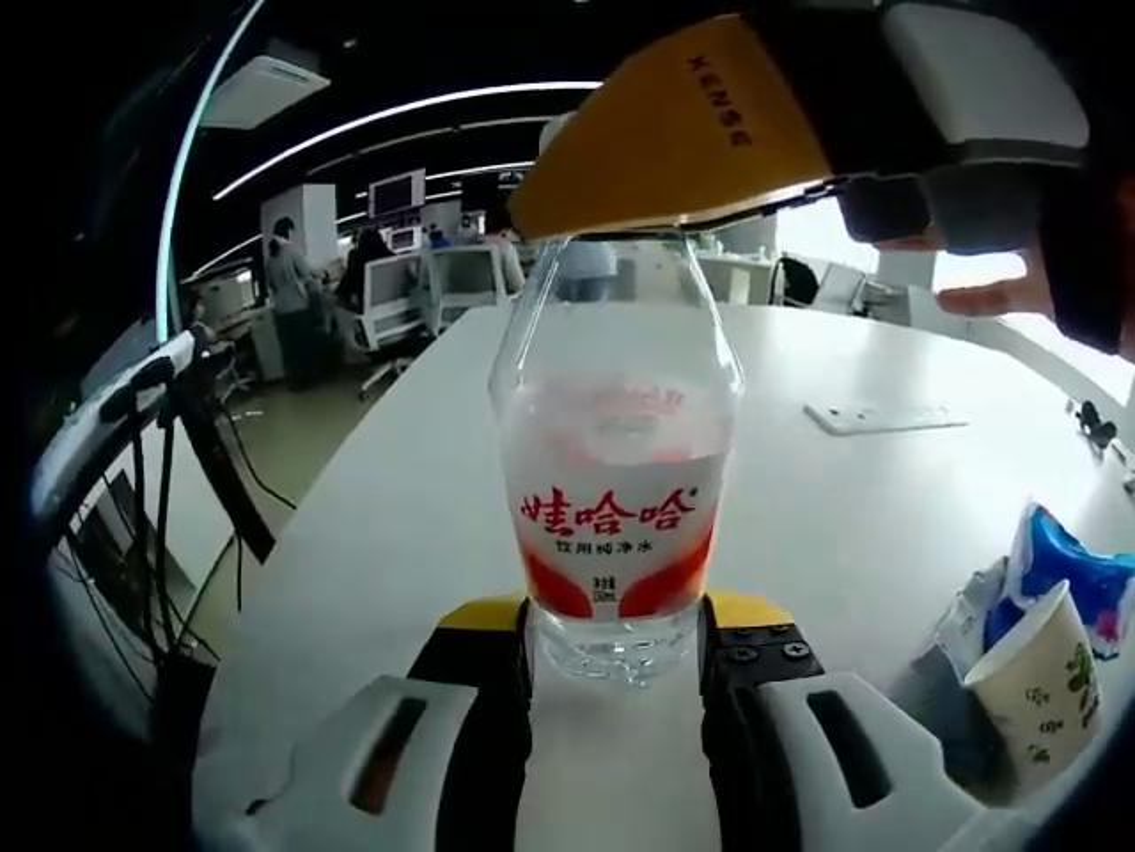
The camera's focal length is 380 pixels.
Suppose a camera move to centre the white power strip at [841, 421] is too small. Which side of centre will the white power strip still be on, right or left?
right
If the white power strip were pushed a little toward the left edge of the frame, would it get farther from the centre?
no
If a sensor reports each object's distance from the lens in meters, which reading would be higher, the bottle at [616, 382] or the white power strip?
the white power strip
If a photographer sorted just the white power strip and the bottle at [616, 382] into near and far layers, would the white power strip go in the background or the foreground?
the background
